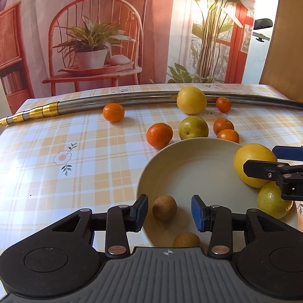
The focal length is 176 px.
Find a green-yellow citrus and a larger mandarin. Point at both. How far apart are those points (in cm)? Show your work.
Green-yellow citrus: at (193, 127), depth ≈ 24.9 cm
Larger mandarin: at (159, 135), depth ≈ 24.6 cm
Difference in the image plane ≈ 5.0 cm
Depth difference = 24.9 - 24.6 = 0.3 cm
Straight-line distance = √(difference in the image plane² + depth difference²) = √(5.0² + 0.3²) = 5.0 cm
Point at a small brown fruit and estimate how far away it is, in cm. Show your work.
Location: (165, 207)
Opposite edges: (153, 204), (176, 213)
Size in pixels = √((176 - 153)² + (213 - 204)²) = 25 px
Real size ≈ 2.5 cm
Distance = focal length × real size / size in pixels = 176 × 2.5 / 25 = 17.6 cm
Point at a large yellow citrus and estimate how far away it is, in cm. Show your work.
Location: (191, 100)
Opposite edges: (177, 94), (205, 108)
Size in pixels = √((205 - 177)² + (108 - 94)²) = 31 px
Real size ≈ 6.0 cm
Distance = focal length × real size / size in pixels = 176 × 6.0 / 31 = 34.1 cm
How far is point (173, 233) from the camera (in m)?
0.168
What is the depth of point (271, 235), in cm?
6.3
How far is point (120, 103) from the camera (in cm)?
33.9
